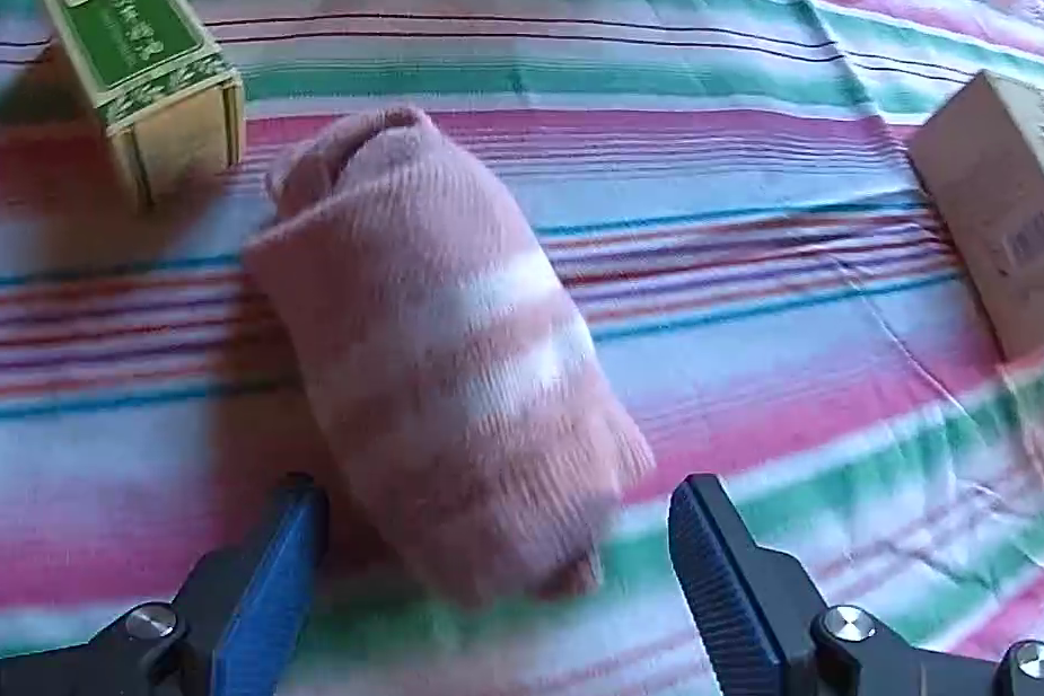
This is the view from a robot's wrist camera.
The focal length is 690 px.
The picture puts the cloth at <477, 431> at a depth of 10.4 centimeters.
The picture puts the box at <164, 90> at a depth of 12.3 centimeters.
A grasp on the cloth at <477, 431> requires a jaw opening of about 4.8 centimeters.
